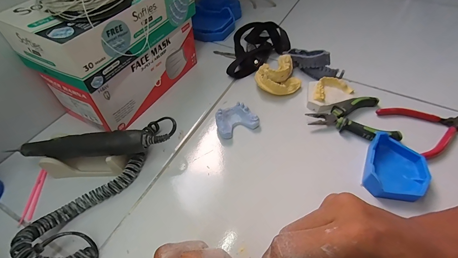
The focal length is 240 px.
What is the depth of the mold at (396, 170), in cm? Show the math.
Edges: (386, 133), (386, 198)
Real size across the line of sight ≈ 7.7 cm
Size in pixels = 198 − 133 = 65 px
Distance = focal length × real size ÷ size in pixels = 240 × 7.7 ÷ 65 = 28.4 cm
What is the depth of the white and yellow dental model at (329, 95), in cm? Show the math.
Edges: (306, 106), (353, 90)
Real size across the line of sight ≈ 7.5 cm
Size in pixels = √((353 − 306)² + (106 − 90)²) = 50 px
Distance = focal length × real size ÷ size in pixels = 240 × 7.5 ÷ 50 = 36.0 cm
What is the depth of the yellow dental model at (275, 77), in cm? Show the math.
Edges: (254, 79), (292, 63)
Real size across the line of sight ≈ 6.7 cm
Size in pixels = √((292 − 254)² + (79 − 63)²) = 41 px
Distance = focal length × real size ÷ size in pixels = 240 × 6.7 ÷ 41 = 39.2 cm
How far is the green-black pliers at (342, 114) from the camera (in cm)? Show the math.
Edges: (304, 114), (402, 138)
Real size across the line of sight ≈ 13.9 cm
Size in pixels = √((402 − 304)² + (138 − 114)²) = 101 px
Distance = focal length × real size ÷ size in pixels = 240 × 13.9 ÷ 101 = 33.0 cm
